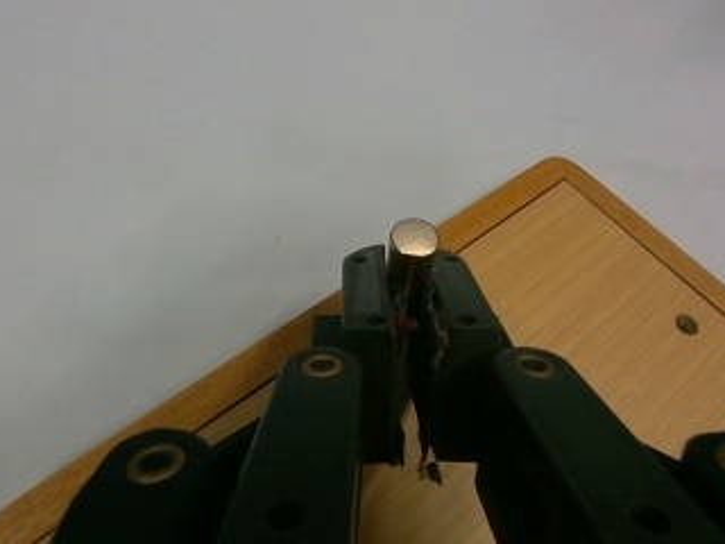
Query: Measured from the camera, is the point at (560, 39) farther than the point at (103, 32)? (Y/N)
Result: Y.
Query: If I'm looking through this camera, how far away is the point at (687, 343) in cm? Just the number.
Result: 12.1
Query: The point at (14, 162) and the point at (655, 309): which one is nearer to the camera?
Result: point at (655, 309)
